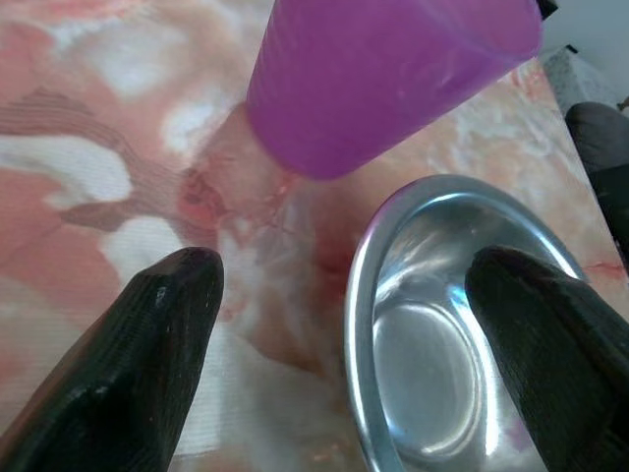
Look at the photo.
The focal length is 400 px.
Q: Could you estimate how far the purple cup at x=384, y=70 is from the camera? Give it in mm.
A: 99
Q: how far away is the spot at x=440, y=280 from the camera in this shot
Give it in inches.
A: 6.5
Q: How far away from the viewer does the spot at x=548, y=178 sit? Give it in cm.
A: 27.2
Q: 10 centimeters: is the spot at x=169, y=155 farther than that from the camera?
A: Yes
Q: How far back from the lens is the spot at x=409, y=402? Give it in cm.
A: 14.5
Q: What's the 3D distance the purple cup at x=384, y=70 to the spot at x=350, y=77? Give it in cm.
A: 1.1
